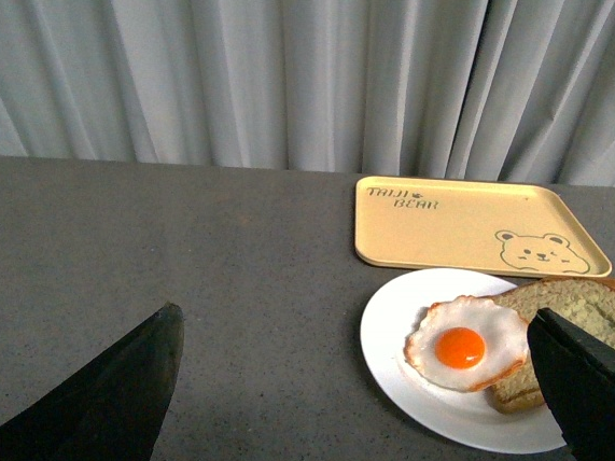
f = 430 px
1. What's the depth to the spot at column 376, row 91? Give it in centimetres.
65.5 centimetres
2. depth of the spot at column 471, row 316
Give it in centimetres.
39.7 centimetres
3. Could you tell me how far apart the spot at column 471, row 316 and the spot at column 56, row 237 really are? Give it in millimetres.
520 millimetres
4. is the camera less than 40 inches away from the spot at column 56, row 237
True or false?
True
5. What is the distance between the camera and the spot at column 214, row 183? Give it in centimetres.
71.7 centimetres
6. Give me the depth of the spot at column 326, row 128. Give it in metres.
0.695 metres
